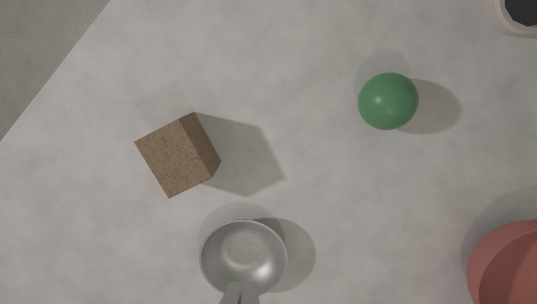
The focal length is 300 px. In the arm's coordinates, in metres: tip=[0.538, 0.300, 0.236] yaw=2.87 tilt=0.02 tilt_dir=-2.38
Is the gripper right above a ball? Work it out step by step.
Ball: pixel (388, 101)
Where the gripper would land: (262, 133)
Offset right in the image ≈ 0.137 m
Offset up in the image ≈ 0.043 m
Image right, in the arm's axes = (cos(yaw), sin(yaw)) = (cos(2.87), sin(2.87)) = (-0.963, 0.268)
Image up, in the arm's axes = (-sin(yaw), cos(yaw)) = (-0.268, -0.963)
Move = offset right × image right + offset up × image up = 0.137 × (-0.963, 0.268) + 0.043 × (-0.268, -0.963) = (-0.143, -0.005) m
Goal = tip + move = (0.538, 0.300) + (-0.143, -0.005) = (0.395, 0.295) m
Distance to move = √((-0.143)² + (-0.005)²) = 0.143 m
Lined up (within 0.02 m)? 0.143 ≥ 0.02, so no
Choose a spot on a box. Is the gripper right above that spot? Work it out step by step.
Box: pixel (179, 154)
Where the gripper would land: (262, 133)
Offset right in the image ≈ -0.089 m
Offset up in the image ≈ -0.010 m
Image right, in the arm's axes = (cos(yaw), sin(yaw)) = (cos(2.87), sin(2.87)) = (-0.963, 0.268)
Image up, in the arm's axes = (-sin(yaw), cos(yaw)) = (-0.268, -0.963)
Move = offset right × image right + offset up × image up = -0.089 × (-0.963, 0.268) + (-0.010) × (-0.268, -0.963) = (0.088, -0.014) m
Goal = tip + move = (0.538, 0.300) + (0.088, -0.014) = (0.626, 0.286) m
Distance to move = √(0.088² + (-0.014)²) = 0.089 m
Lined up (within 0.02 m)? 0.089 ≥ 0.02, so no
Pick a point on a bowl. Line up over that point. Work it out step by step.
Bowl: pixel (243, 255)
Where the gripper would land: (262, 133)
Offset right in the image ≈ -0.030 m
Offset up in the image ≈ -0.178 m
Image right, in the arm's axes = (cos(yaw), sin(yaw)) = (cos(2.87), sin(2.87)) = (-0.963, 0.268)
Image up, in the arm's axes = (-sin(yaw), cos(yaw)) = (-0.268, -0.963)
Move = offset right × image right + offset up × image up = -0.030 × (-0.963, 0.268) + (-0.178) × (-0.268, -0.963) = (0.077, 0.163) m
Goal = tip + move = (0.538, 0.300) + (0.077, 0.163) = (0.615, 0.463) m
Distance to move = √(0.077² + 0.163²) = 0.180 m
Lined up already (within 0.02 m)? 0.180 ≥ 0.02, so no
